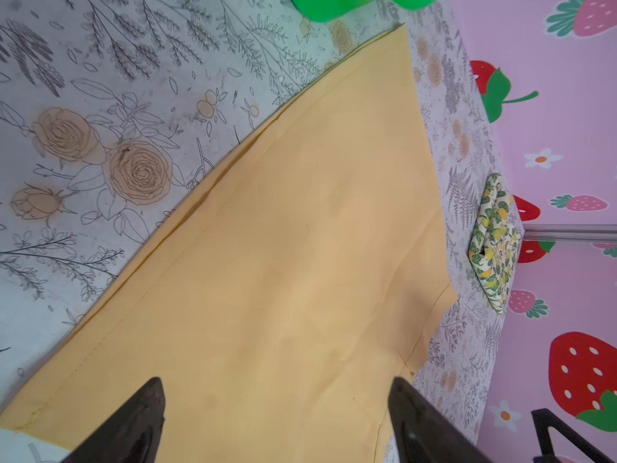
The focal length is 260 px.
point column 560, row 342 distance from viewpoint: 67.4 centimetres.
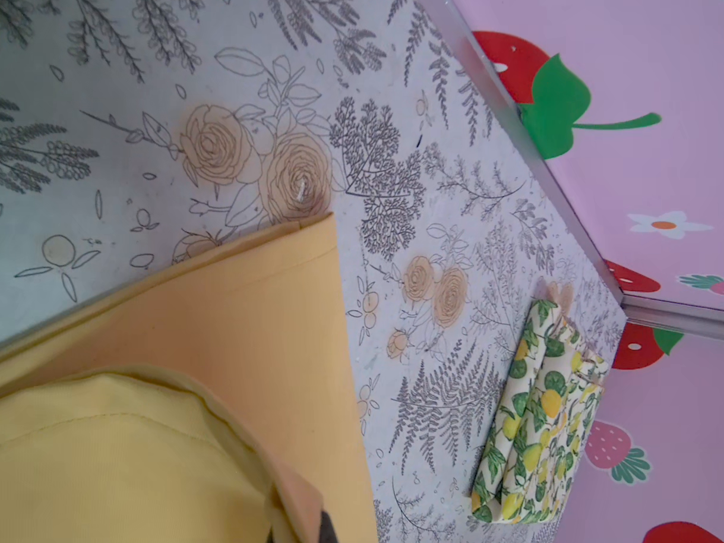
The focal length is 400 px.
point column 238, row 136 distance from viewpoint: 14.7 centimetres.
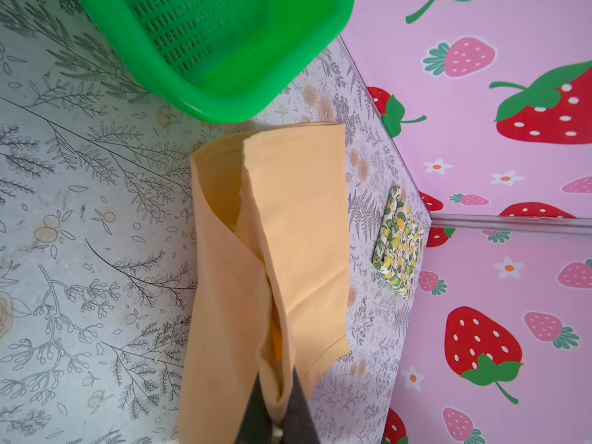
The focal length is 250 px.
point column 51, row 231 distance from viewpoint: 17.2 centimetres.
